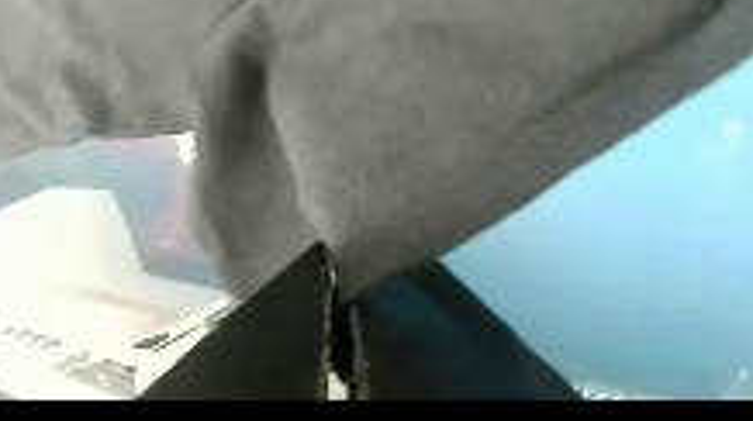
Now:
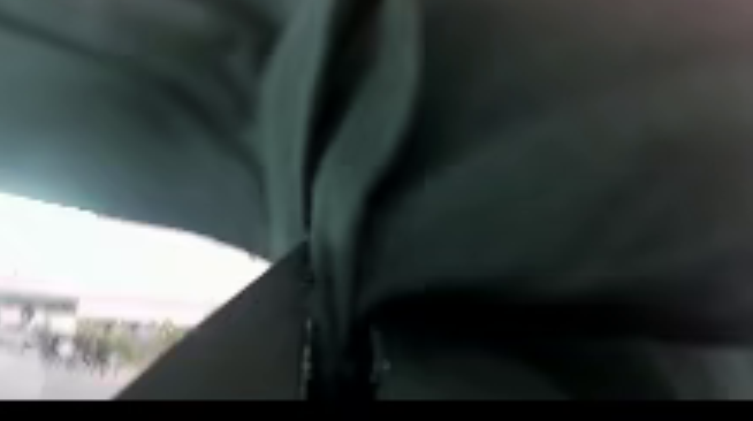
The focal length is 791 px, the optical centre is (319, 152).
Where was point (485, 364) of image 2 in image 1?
on the gripper
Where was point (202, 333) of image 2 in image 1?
on the gripper
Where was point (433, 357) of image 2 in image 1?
on the gripper
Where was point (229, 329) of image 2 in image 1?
on the gripper
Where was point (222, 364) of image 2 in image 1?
on the gripper
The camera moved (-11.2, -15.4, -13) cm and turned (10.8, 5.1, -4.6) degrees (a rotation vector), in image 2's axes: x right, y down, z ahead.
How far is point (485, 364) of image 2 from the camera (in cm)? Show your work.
Same point in image 1: it moves with the camera, so can't triangulate
Depth ≈ 10.9 cm
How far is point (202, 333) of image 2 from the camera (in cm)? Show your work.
Same point in image 1: it moves with the camera, so can't triangulate
Depth ≈ 11.7 cm
